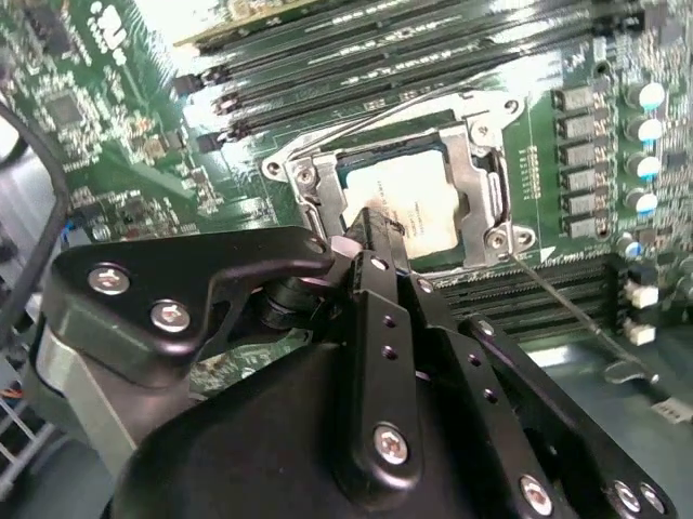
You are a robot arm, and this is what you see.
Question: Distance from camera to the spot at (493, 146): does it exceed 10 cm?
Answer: yes

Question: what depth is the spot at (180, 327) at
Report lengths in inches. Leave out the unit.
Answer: 2.7

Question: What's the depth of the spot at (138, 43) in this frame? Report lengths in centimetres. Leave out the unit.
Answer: 15.9

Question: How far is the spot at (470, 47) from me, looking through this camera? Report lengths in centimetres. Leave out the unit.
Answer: 15.1

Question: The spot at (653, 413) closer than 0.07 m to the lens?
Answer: no

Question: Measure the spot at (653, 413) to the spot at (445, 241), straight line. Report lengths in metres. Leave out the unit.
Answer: 0.110

